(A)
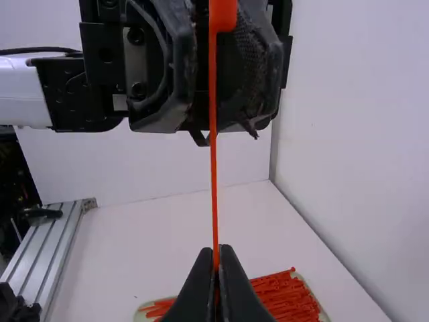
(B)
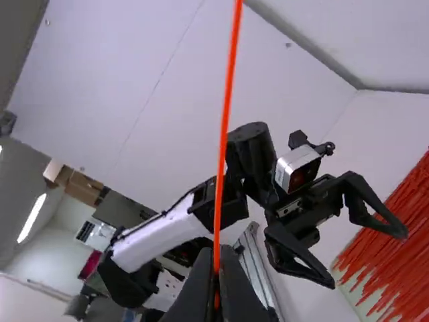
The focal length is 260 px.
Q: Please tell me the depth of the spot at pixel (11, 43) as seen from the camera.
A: 73.5 centimeters.
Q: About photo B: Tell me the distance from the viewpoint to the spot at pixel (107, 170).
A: 92.6 centimeters.
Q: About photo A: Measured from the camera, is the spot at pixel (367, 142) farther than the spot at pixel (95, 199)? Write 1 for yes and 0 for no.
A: 0
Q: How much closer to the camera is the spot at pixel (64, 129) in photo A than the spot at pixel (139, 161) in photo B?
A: 72.0 centimeters.
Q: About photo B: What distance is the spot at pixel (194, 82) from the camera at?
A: 86.3 centimeters.
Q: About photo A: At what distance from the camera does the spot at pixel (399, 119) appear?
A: 47.2 centimeters.
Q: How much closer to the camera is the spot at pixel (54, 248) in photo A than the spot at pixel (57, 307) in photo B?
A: 243.1 centimeters.
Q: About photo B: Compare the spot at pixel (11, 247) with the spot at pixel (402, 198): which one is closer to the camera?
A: The spot at pixel (402, 198).
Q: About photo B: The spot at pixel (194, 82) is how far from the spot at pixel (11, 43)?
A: 52.8 centimeters.
